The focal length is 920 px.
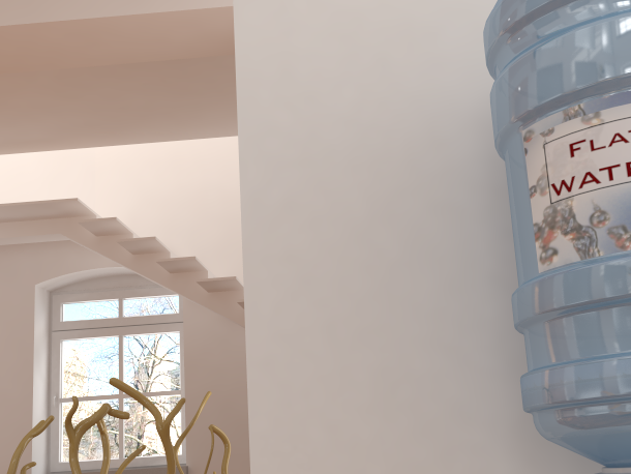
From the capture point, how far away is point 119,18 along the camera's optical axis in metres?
4.25

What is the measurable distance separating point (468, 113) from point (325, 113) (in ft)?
0.72

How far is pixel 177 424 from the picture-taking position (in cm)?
980

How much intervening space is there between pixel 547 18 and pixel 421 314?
48cm

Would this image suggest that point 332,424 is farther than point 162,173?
No

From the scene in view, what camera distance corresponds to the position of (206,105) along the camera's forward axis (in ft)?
20.8

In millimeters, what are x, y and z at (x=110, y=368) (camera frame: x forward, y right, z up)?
(10010, -2220, -1428)

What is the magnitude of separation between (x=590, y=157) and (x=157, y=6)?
3555mm

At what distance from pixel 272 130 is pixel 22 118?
5.41 m

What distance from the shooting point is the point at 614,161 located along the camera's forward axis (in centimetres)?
93

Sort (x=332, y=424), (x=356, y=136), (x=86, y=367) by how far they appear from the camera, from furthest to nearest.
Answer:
(x=86, y=367) > (x=356, y=136) > (x=332, y=424)

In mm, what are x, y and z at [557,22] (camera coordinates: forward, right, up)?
(1005, 267, 237)

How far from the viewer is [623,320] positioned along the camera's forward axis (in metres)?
0.90

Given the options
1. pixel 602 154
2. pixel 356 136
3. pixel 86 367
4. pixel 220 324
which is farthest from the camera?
pixel 86 367

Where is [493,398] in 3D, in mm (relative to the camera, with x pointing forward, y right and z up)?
(1288, 252, -229)

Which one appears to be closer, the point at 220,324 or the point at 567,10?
the point at 567,10

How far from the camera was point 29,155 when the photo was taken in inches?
331

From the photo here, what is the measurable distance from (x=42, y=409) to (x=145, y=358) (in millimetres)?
2011

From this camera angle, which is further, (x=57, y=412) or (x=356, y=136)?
(x=57, y=412)

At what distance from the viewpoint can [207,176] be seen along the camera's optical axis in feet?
26.9

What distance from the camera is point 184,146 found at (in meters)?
8.28

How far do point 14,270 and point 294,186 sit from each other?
286 inches

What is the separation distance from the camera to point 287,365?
4.35 feet
